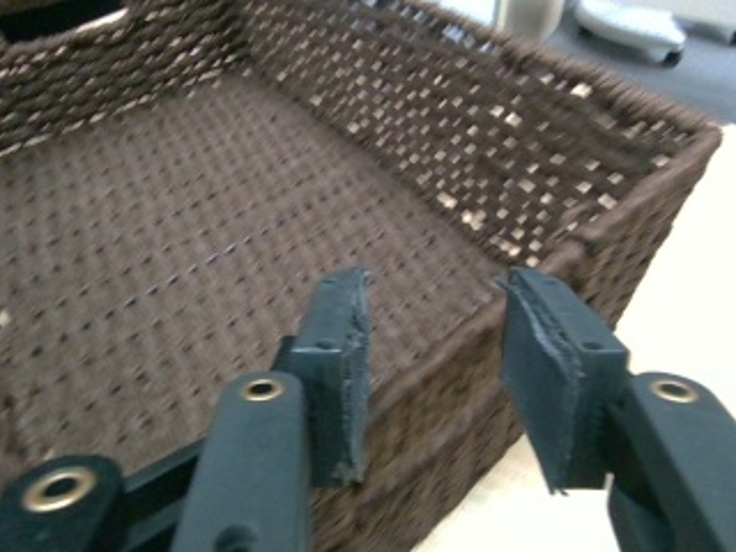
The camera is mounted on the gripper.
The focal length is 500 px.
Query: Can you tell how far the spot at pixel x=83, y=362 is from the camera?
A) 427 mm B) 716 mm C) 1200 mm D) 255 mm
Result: D
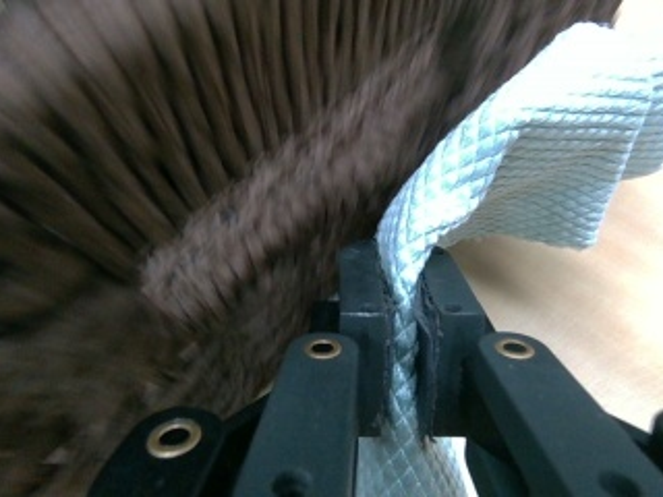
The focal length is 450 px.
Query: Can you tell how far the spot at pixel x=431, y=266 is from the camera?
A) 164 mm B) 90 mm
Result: B
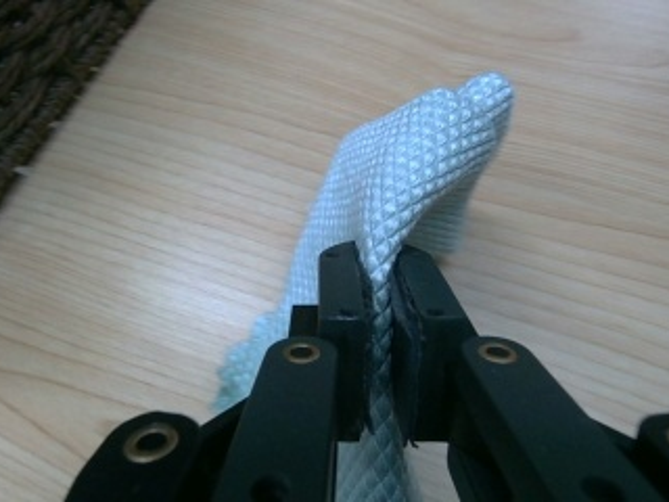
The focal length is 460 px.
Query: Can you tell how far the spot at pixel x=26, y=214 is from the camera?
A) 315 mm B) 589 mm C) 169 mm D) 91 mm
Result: C
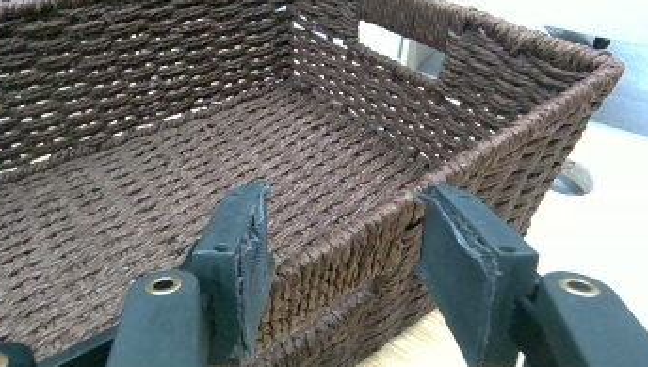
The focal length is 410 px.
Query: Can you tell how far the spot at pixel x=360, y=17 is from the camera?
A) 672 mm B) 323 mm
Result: B
